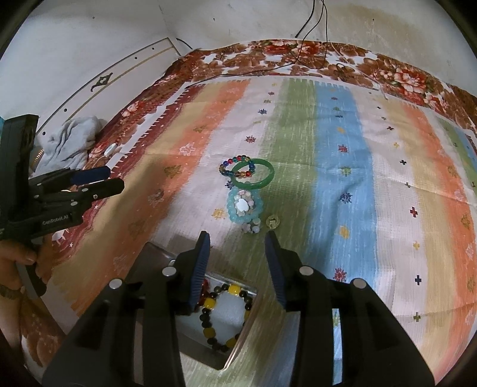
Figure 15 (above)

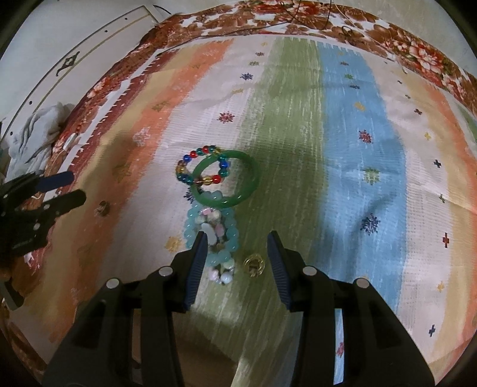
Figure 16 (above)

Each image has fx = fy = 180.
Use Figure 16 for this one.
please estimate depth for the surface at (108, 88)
41.7 cm
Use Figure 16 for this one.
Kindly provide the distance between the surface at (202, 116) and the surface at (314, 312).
26.3 cm
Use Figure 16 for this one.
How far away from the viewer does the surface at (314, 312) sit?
5.2 cm
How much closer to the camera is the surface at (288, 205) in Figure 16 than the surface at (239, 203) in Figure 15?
11.0 cm
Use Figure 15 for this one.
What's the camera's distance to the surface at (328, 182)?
27.4 cm
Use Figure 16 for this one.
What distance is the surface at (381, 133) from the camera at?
18.5 cm
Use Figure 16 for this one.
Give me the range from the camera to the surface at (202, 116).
24.9 cm
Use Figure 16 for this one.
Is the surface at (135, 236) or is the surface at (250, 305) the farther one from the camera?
the surface at (135, 236)
